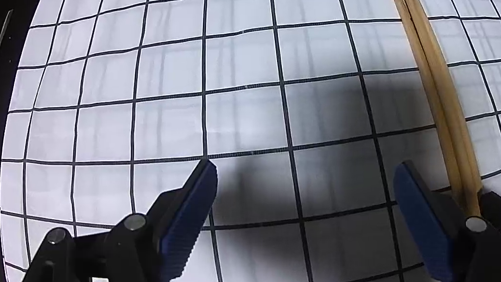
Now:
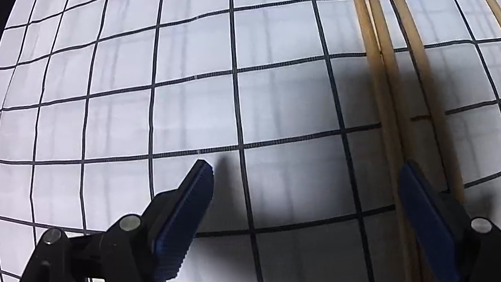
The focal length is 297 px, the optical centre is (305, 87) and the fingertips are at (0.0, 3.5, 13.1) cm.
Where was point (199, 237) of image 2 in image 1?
[252, 228]
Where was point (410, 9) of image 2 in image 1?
[426, 33]
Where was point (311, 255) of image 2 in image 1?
[351, 238]
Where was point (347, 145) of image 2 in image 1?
[379, 148]
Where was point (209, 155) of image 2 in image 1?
[261, 156]
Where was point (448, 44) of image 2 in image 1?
[456, 65]
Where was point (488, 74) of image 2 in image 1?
[488, 90]
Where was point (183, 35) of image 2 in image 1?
[231, 47]
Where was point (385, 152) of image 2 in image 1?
[409, 154]
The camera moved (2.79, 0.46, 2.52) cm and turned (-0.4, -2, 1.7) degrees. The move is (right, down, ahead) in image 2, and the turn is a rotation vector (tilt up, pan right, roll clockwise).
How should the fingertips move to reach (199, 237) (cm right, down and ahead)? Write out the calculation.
Match in image 1: (252, 228)
Lens distortion: too large to triangulate
Estimated depth ≈ 11.4 cm
Right of the camera ≈ -4.8 cm
Down from the camera ≈ 6.7 cm
From the fingertips = (right, down, depth) − fingertips = (-4.8, 6.7, 11.4) − (0.0, 3.5, 13.1) = (-4.8, 3.2, -1.7) cm
Between the fingers? no
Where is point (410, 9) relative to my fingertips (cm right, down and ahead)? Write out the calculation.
Match in image 1: (426, 33)
Lens distortion: too large to triangulate
Estimated depth ≈ 16.3 cm
Right of the camera ≈ 6.2 cm
Down from the camera ≈ -4.6 cm
From the fingertips = (right, down, depth) − fingertips = (6.2, -4.6, 16.3) − (0.0, 3.5, 13.1) = (6.2, -8.1, 3.2) cm
Between the fingers? no
